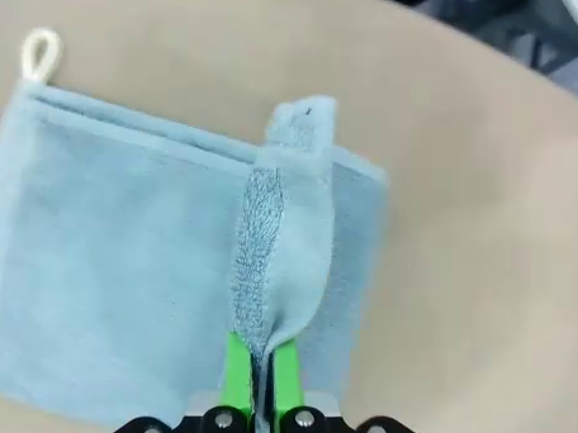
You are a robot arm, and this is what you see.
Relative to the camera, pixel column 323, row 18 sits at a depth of 9.7 in.
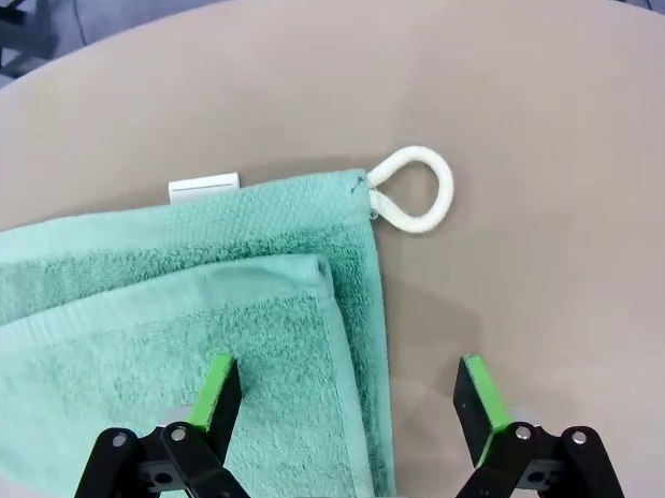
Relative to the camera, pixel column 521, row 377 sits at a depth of 5.4 in.
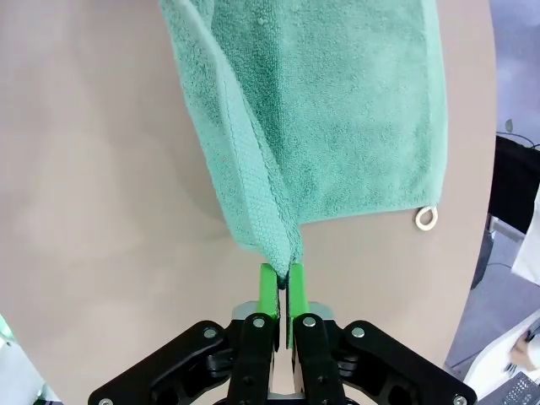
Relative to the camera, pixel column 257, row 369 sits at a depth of 3.2 in.
